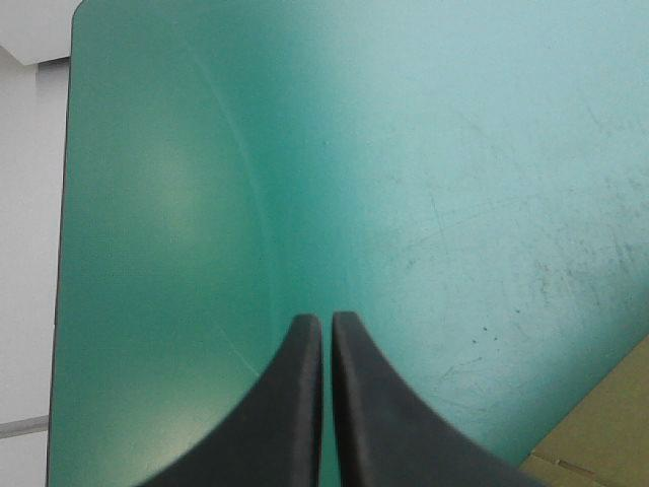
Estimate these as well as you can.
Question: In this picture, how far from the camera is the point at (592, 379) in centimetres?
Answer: I'd say 38 cm.

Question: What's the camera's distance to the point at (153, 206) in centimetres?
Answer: It's roughly 47 cm from the lens.

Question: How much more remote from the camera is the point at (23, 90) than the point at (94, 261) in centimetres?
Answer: Something like 16 cm.

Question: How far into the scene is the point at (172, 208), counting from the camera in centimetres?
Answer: Approximately 47 cm.

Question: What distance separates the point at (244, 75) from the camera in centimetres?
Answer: 50 cm, roughly.

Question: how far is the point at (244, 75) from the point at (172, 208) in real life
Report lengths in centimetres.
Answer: About 15 cm.

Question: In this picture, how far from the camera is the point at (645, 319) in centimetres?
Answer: Approximately 39 cm.

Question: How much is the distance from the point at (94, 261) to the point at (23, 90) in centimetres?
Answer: Just about 30 cm.

